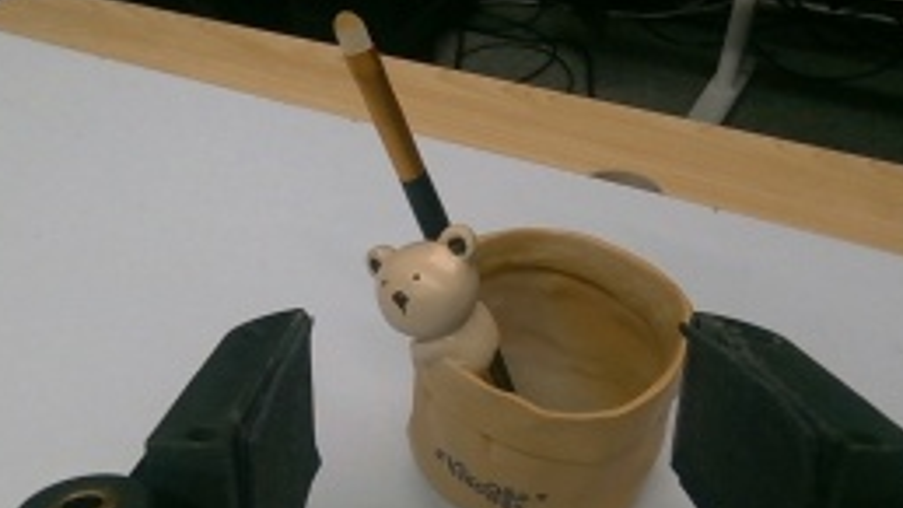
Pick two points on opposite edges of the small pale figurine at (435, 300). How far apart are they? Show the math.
Physical span ≈ 3.2 cm
Edges: (420, 244), (451, 359)
Span in the image = √((451 − 420)² + (359 − 244)²) = 119 px
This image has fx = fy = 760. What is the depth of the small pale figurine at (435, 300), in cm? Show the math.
Depth = focal length × physical span ÷ span in the image = 760 × 3.2 ÷ 119 = 20.4 cm
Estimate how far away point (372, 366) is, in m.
0.310
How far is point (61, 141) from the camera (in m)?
0.436
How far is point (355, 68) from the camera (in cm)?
17.4
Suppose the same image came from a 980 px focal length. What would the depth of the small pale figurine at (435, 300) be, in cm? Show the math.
Depth = focal length × physical span ÷ span in the image = 980 × 3.2 ÷ 119 = 26.4 cm
